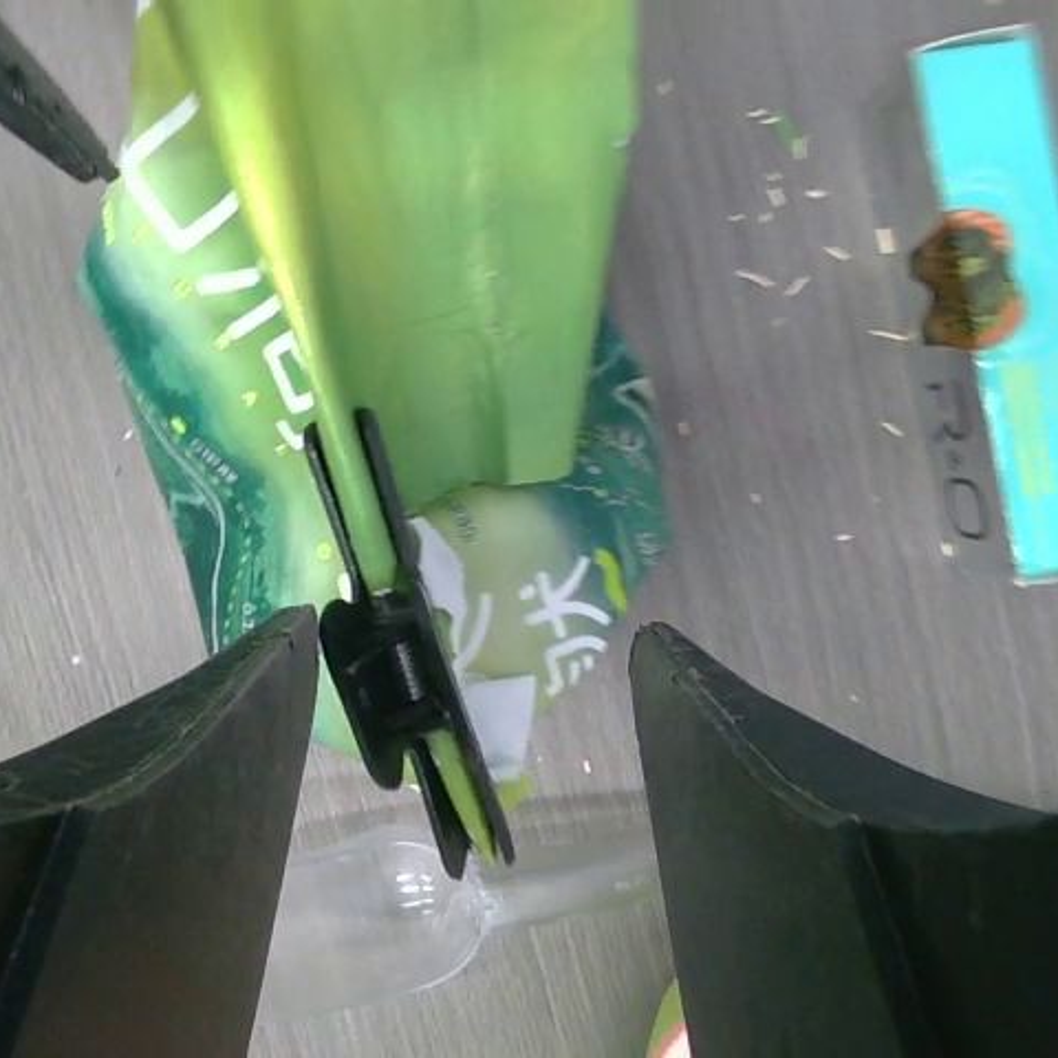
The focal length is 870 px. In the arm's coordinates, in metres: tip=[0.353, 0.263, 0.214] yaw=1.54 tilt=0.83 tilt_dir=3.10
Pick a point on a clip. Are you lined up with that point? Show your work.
Clip: at (402, 673)
Where the gripper would land if lowered vertically: (473, 595)
Offset right in the picture ≈ -0.014 m
Offset up in the picture ≈ -0.010 m
Picture right, in the arm's axes = (cos(yaw), sin(yaw)) = (cos(1.54), sin(1.54)) = (0.031, 1.000)
Picture up, in the arm's axes = (-sin(yaw), cos(yaw)) = (-1.000, 0.031)
Move = offset right × picture right + offset up × picture up = -0.014 × (0.031, 1.000) + (-0.010) × (-1.000, 0.031) = (0.010, -0.014) m
New position = tip + move = (0.353, 0.263) + (0.010, -0.014) = (0.363, 0.249) m
Distance to move = √(0.010² + (-0.014)²) = 0.017 m
Lined up (within 0.02 m)? 0.017 < 0.02, so yes
